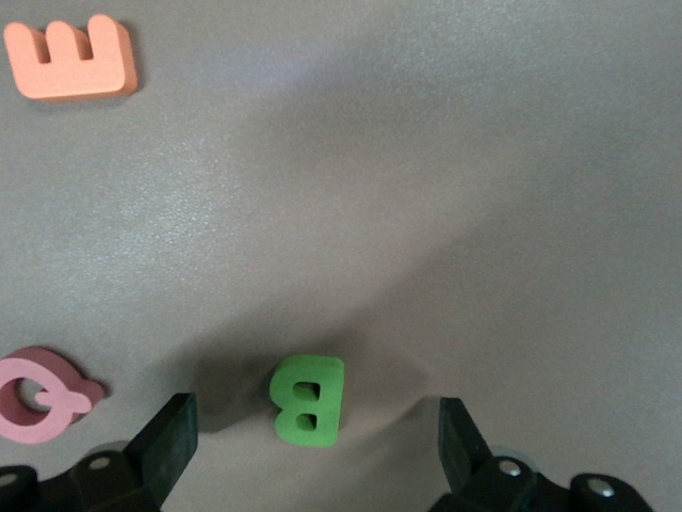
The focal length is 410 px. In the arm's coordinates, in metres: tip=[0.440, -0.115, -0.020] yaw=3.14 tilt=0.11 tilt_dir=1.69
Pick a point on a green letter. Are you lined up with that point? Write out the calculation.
Green letter: pixel (306, 384)
Going straight down, the gripper lands at: (318, 416)
Error right in the picture ≈ -0.003 m
Error up in the picture ≈ 0.022 m
Picture right, in the arm's axes = (cos(yaw), sin(yaw)) = (cos(3.14), sin(3.14)) = (-1.000, 0.002)
Picture up, in the arm's axes = (-sin(yaw), cos(yaw)) = (-0.002, -1.000)
Move = error right × picture right + error up × picture up = -0.003 × (-1.000, 0.002) + 0.022 × (-0.002, -1.000) = (0.003, -0.022) m
Goal = tip + move = (0.440, -0.115) + (0.003, -0.022) = (0.443, -0.137) m
Length of the move = √(0.003² + (-0.022)²) = 0.022 m
Lined up (within 0.02 m)? 0.022 ≥ 0.02, so no
